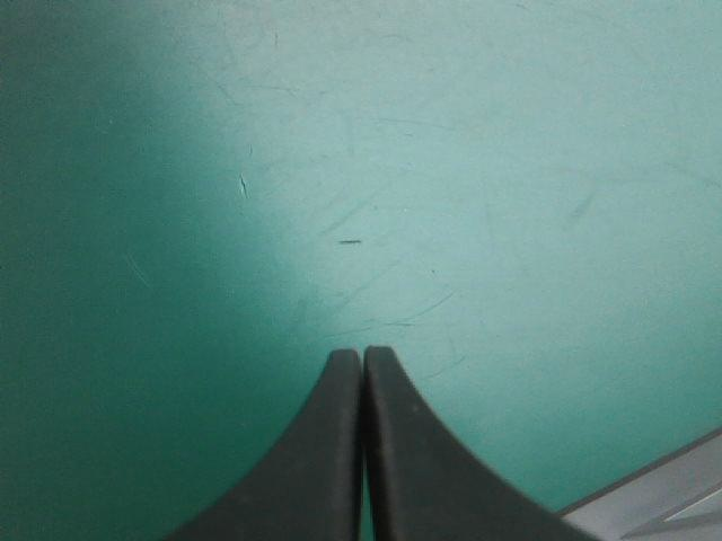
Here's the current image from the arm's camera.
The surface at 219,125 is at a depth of twenty-four centimetres.
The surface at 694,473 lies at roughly twenty-two centimetres from the camera.
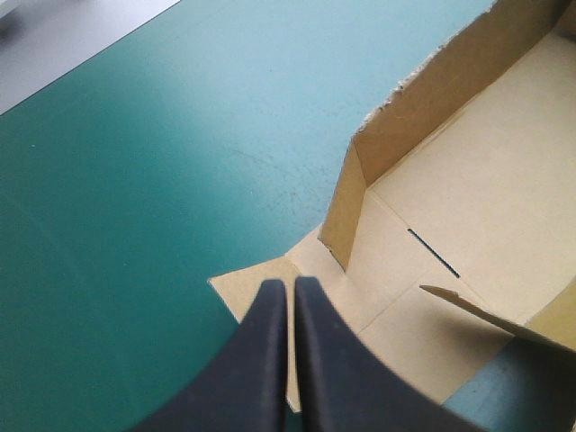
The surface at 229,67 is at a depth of fifty-four centimetres.
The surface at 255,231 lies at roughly forty-five centimetres from the camera.
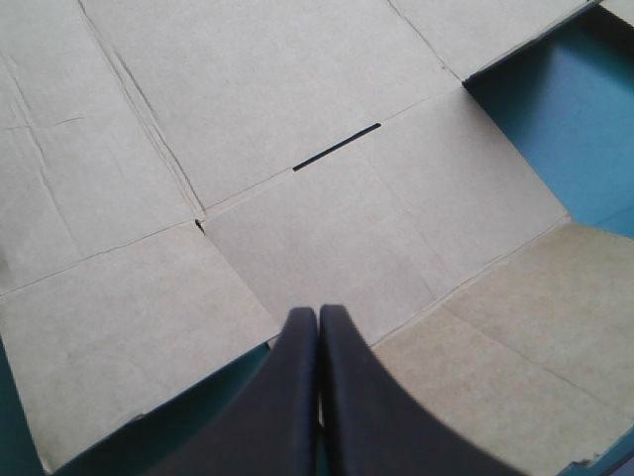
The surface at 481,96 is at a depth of thirty centimetres.
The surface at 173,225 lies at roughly twenty-six centimetres from the camera.
